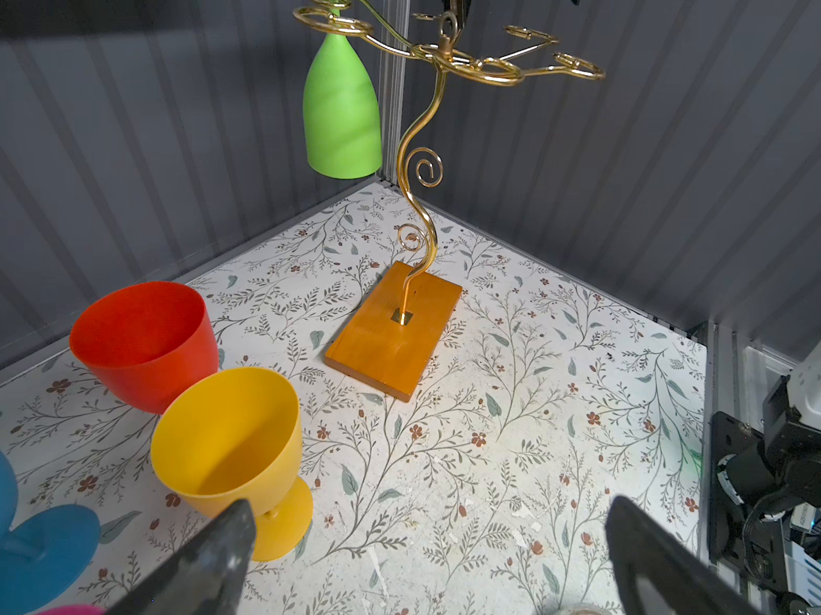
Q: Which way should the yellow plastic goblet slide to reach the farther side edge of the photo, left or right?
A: Right
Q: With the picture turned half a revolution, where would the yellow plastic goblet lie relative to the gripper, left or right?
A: Right
